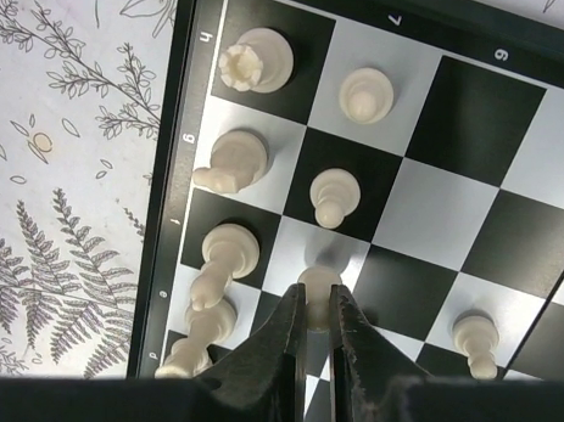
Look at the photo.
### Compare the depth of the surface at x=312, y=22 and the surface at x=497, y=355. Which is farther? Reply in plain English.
Probably the surface at x=497, y=355.

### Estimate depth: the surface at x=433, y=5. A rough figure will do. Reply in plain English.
About 130 millimetres.

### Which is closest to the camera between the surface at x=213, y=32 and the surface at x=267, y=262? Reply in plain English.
I'd say the surface at x=213, y=32.

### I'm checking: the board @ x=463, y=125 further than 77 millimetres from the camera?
Yes.

